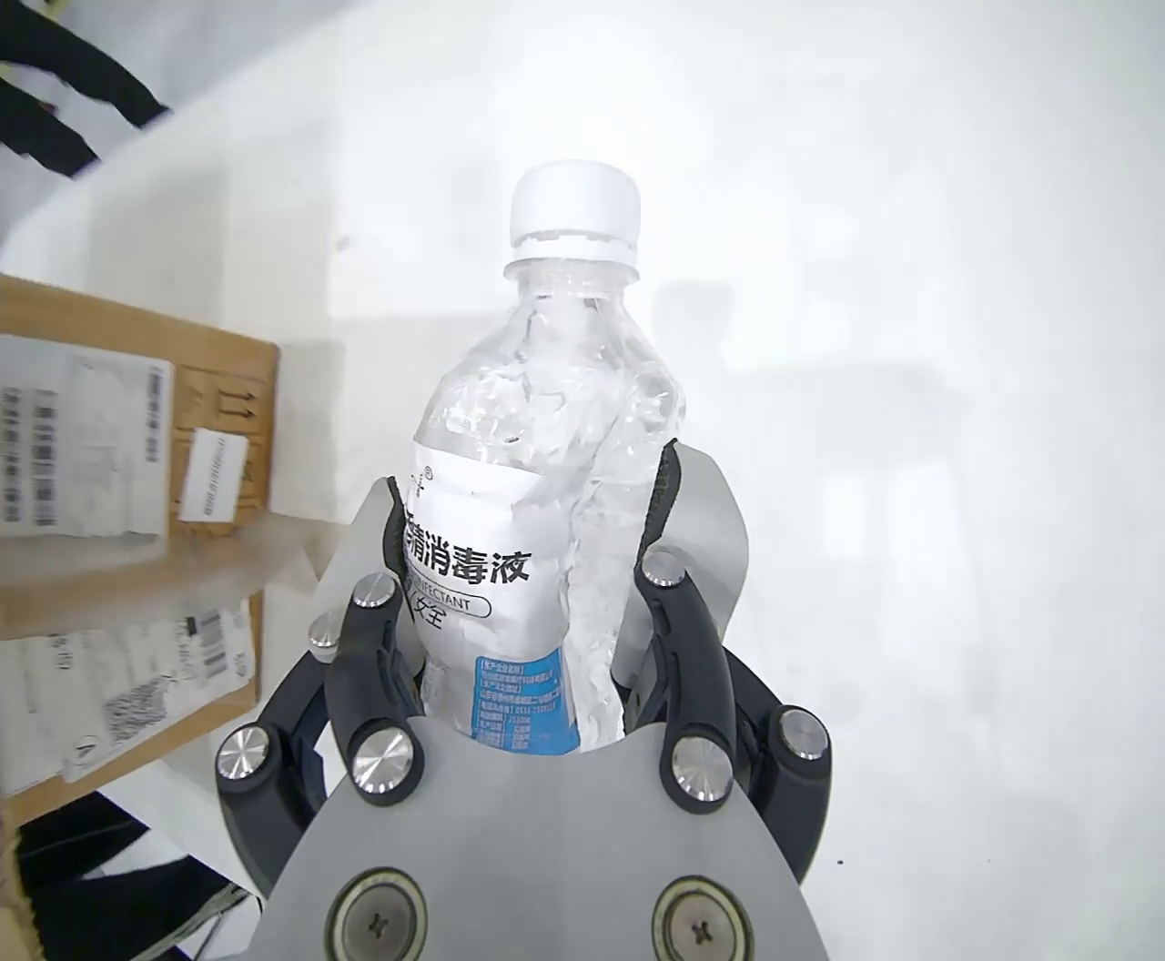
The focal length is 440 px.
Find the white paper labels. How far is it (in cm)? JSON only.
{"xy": [84, 444], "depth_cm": 19.2}
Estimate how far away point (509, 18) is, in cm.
20.3
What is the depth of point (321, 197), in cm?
25.2
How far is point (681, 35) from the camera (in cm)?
17.3
